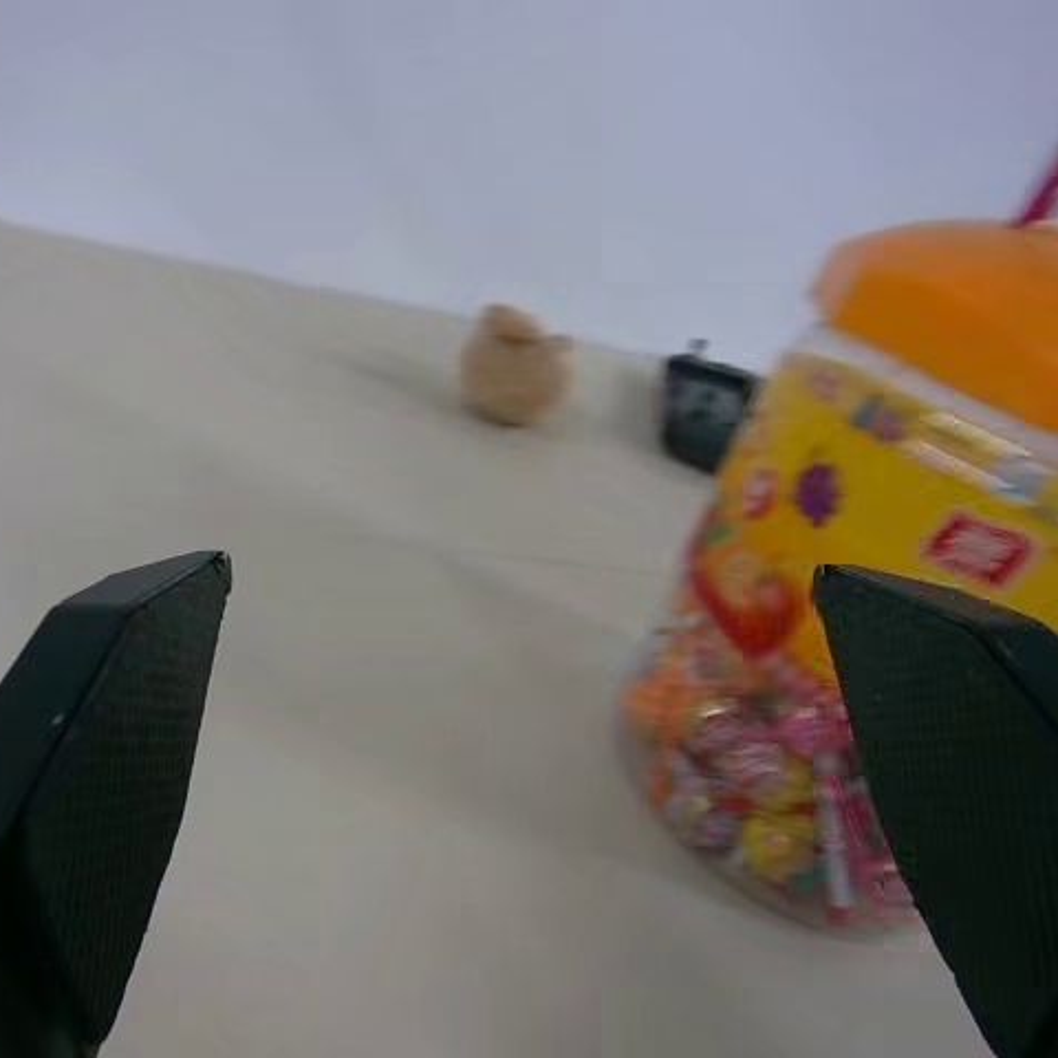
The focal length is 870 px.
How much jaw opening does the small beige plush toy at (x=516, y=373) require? Around 6.8 centimeters
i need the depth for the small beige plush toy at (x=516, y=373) Around 52.5 centimeters
